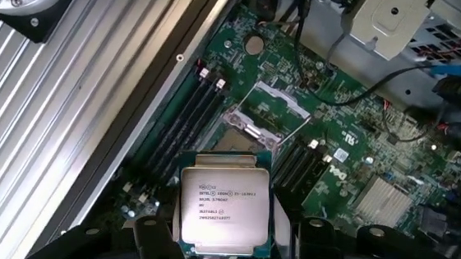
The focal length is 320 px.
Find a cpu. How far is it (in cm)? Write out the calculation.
Location: (224, 205)
Edges: (225, 152), (225, 254)
Apparent span = 254 - 152 = 102 px
Actual span ≈ 4.4 cm
Depth = focal length × actual span / apparent span = 320 × 4.4 / 102 = 13.8 cm
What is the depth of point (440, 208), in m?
0.34
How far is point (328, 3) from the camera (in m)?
0.36
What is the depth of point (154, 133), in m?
0.36
